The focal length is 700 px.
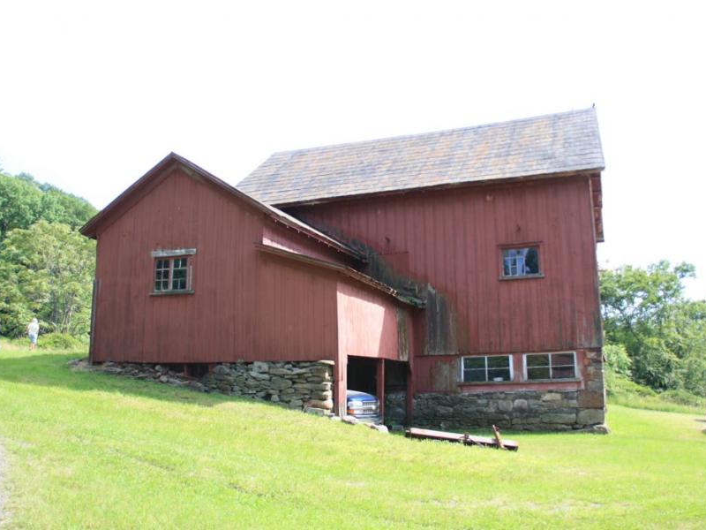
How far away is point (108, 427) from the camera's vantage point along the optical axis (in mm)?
11161

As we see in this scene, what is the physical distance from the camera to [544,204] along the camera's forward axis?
791 inches

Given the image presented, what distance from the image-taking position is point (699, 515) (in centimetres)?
871

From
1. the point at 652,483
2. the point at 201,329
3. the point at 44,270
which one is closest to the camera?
the point at 652,483

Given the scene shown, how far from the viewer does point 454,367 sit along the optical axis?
2049 cm

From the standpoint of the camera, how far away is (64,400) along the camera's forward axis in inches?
530

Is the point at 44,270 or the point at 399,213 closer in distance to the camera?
the point at 399,213

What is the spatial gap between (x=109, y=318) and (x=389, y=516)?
13026mm

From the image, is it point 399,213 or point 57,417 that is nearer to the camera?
point 57,417

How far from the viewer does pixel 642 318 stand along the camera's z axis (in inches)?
2280

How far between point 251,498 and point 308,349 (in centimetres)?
826

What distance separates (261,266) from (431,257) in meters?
5.74

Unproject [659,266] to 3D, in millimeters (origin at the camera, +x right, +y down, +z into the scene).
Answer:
(26150, 111, 59578)

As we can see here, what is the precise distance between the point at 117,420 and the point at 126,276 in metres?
7.81

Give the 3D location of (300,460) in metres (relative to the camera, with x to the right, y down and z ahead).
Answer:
(-0.83, 3.09, 11.14)

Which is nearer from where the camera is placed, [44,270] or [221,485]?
[221,485]

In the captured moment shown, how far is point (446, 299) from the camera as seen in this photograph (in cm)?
2072

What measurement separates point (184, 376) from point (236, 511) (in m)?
10.8

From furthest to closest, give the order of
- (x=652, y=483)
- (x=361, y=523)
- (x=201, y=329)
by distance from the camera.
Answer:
(x=201, y=329) > (x=652, y=483) > (x=361, y=523)

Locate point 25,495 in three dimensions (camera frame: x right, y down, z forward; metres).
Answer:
(-3.46, 2.43, 7.52)

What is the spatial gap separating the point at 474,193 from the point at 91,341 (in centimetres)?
1158

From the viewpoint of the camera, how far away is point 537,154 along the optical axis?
68.9 ft

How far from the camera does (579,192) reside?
19757mm
